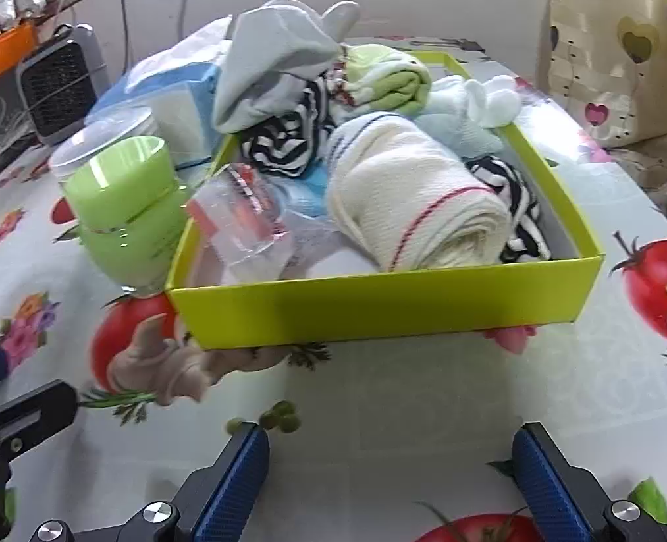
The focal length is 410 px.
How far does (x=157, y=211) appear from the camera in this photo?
159 millimetres

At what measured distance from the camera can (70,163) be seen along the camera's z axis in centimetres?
17.9

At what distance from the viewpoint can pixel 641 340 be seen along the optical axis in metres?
0.127

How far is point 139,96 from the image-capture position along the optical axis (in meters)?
0.226

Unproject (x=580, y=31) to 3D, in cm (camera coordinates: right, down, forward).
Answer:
(35.8, -39.0, 46.2)

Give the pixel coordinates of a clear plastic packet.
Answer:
(245, 218)

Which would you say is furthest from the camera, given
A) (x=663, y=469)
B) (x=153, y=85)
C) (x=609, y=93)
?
(x=609, y=93)

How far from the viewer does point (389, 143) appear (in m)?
0.137

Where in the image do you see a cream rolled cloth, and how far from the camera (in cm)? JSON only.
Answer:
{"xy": [423, 206], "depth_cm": 11.6}

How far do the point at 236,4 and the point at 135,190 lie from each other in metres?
0.609

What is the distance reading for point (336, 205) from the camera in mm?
143

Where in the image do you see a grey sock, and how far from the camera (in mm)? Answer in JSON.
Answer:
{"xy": [272, 60], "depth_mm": 187}

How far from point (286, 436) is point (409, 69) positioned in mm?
176

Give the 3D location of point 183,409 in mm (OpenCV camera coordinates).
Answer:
(-56, 49, 135)

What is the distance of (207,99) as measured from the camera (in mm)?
245

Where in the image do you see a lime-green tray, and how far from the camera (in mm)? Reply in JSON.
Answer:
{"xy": [390, 304], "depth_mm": 130}

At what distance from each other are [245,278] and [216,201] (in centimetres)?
3.1

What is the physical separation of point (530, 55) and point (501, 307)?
65.3 cm

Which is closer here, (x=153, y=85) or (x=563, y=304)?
(x=563, y=304)

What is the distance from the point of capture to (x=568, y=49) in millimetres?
489

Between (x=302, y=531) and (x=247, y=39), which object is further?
(x=247, y=39)

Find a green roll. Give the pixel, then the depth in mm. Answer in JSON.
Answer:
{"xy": [390, 74], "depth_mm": 187}
